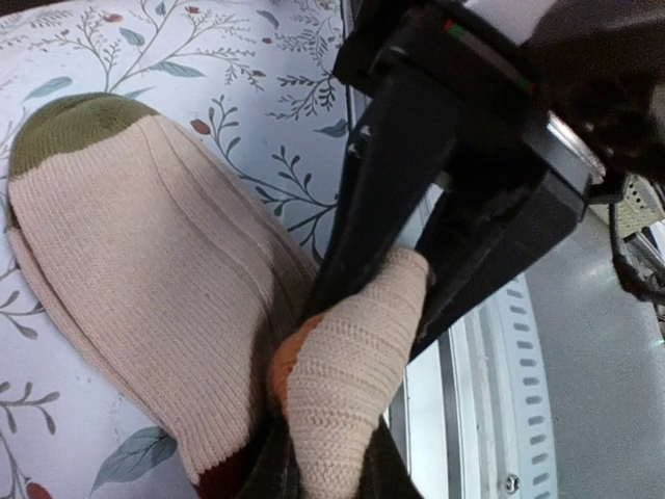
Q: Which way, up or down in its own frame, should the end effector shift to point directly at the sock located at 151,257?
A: up
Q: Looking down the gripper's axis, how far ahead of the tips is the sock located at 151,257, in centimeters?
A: 2.8
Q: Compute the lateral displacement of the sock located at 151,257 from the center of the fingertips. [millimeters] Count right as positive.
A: -57
